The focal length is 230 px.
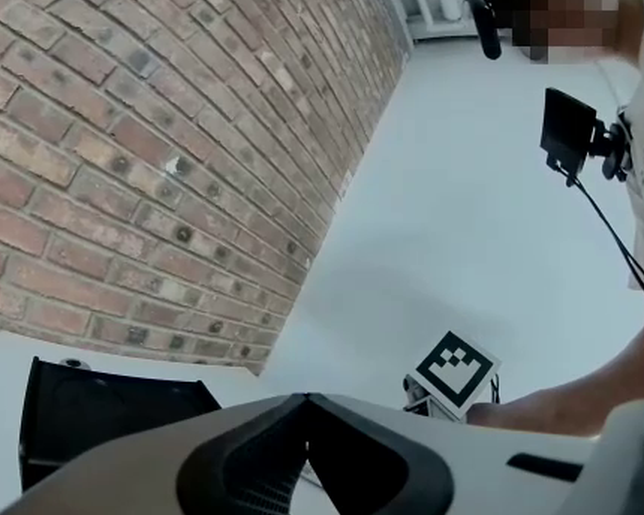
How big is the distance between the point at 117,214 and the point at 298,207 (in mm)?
474

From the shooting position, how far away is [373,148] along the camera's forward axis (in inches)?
35.26

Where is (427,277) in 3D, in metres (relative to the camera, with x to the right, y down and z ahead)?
(0.306, 0.054, 0.628)

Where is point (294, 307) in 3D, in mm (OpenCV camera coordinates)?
(-95, 173, 763)

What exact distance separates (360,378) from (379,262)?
0.354 metres

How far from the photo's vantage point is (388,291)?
0.661m

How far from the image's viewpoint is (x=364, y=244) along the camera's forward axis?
2.461ft

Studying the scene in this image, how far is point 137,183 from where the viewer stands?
331mm

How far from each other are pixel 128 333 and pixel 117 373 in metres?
0.090

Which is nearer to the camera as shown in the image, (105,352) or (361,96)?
(105,352)

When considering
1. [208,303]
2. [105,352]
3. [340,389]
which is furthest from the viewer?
[340,389]

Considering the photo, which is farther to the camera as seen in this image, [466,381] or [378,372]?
[378,372]

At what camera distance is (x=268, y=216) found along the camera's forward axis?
600mm

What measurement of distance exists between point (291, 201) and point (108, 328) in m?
0.552

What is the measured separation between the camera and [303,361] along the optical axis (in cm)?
67.5

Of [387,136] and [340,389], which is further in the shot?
[387,136]

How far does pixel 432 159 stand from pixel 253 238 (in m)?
0.683

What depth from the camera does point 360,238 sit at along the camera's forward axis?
766 mm

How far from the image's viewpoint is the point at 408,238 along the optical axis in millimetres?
699

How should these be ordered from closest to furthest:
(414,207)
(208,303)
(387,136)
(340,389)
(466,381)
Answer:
(466,381) < (208,303) < (340,389) < (414,207) < (387,136)

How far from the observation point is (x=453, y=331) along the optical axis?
0.628 ft

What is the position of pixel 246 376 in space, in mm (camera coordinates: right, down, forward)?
(-217, 343, 576)

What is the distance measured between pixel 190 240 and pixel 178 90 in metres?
0.307
